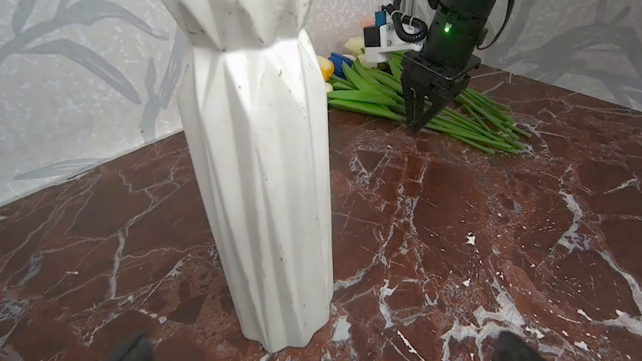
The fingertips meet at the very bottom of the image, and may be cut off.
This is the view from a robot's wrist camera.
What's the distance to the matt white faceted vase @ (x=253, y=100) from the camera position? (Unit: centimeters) 16 cm
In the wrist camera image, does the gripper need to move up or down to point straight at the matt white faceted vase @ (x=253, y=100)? up
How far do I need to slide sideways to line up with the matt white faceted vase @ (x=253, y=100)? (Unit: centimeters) left by 3 cm
